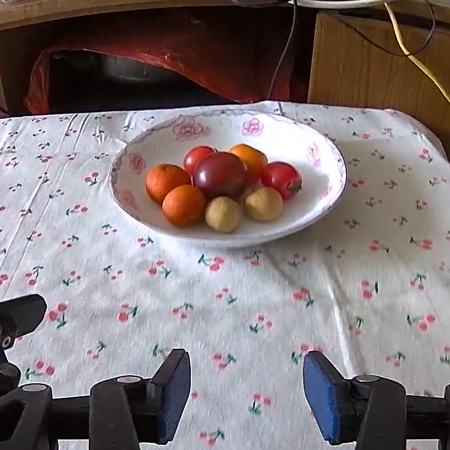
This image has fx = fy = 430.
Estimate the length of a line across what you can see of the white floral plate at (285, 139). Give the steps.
Physical size ≈ 17.6 cm
Opposite edges: (109, 178), (346, 178)
Size in pixels = 346 − 109 = 237 px
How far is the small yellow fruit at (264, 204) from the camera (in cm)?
30.6
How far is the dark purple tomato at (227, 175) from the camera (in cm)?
29.9
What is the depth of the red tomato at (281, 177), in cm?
32.8
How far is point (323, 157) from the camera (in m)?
0.34
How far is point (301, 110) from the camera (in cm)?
42.6
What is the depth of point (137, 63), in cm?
50.5
